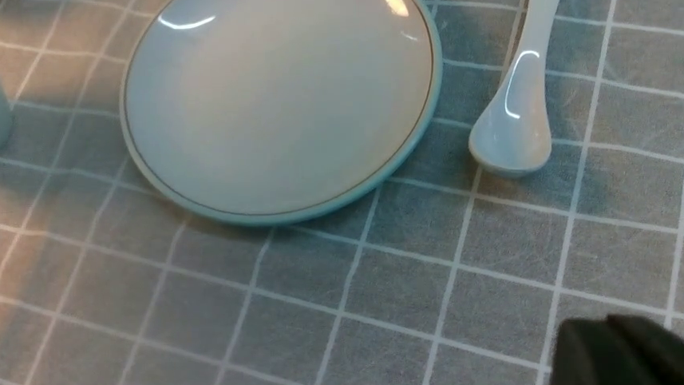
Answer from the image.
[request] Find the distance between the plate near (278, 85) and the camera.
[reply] 415 mm
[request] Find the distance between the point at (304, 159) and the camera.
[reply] 389 mm
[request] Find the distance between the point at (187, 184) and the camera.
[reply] 390 mm
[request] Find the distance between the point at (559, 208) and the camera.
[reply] 363 mm
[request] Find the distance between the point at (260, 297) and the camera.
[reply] 370 mm
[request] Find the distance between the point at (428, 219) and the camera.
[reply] 372 mm
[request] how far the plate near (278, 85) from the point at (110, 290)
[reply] 146 mm
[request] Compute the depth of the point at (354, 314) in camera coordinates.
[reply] 358 mm
